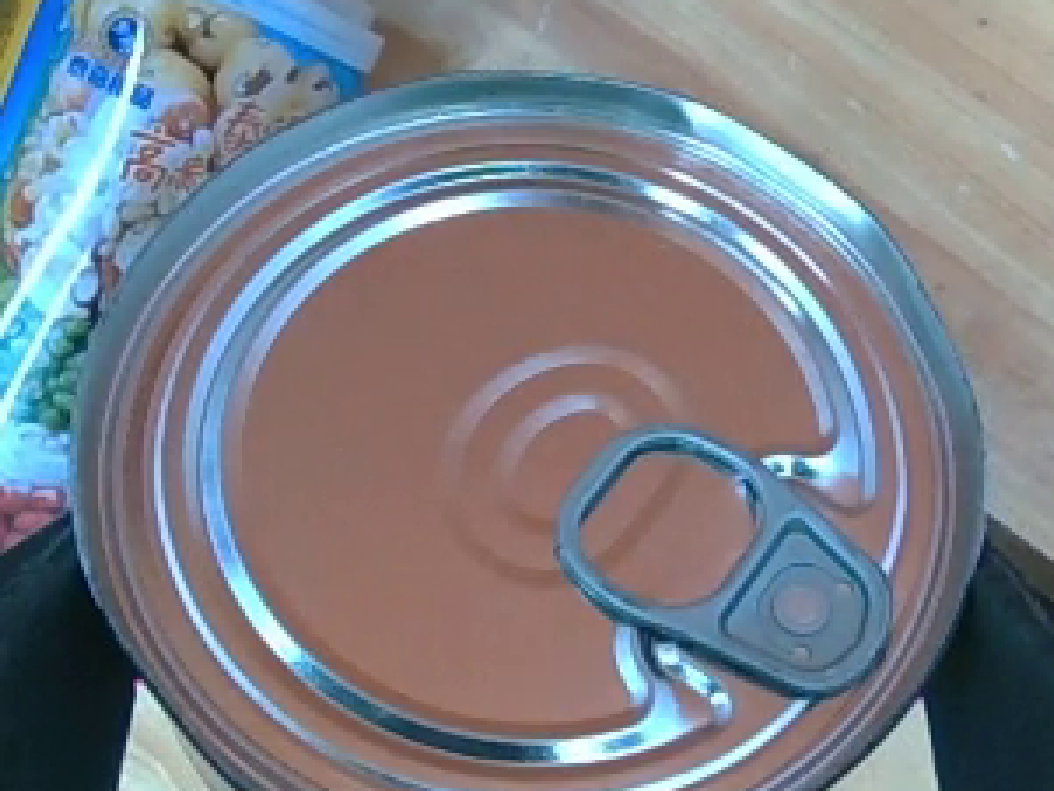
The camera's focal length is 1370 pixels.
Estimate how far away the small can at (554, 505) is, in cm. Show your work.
Real size ~ 8.0 cm
Opposite edges: (182, 726), (923, 288)
Size in pixels = sqrt((923 - 182)**2 + (726 - 288)**2) = 861 px
Depth = focal length * real size / size in pixels = 1370 * 8.0 / 861 = 12.7 cm
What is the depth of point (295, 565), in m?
0.120
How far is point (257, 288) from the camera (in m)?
0.133
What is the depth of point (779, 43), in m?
0.281
